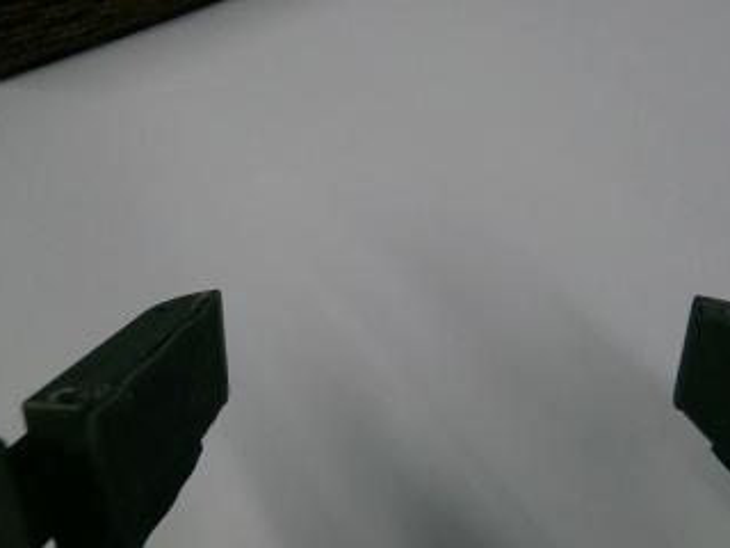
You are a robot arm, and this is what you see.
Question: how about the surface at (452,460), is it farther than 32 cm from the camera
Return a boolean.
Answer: False

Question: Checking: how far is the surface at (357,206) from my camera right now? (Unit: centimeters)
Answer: 21.9 cm.

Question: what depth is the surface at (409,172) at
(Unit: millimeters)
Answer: 228 mm.

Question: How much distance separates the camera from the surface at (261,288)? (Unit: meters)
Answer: 0.200 m.

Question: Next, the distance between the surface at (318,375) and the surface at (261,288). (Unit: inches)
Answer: 1.8 in.

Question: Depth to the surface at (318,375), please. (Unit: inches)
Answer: 6.8 in.

